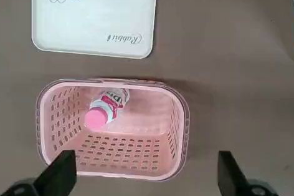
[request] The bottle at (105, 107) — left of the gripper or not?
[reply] Yes
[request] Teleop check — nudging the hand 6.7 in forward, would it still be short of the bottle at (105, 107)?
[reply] Yes
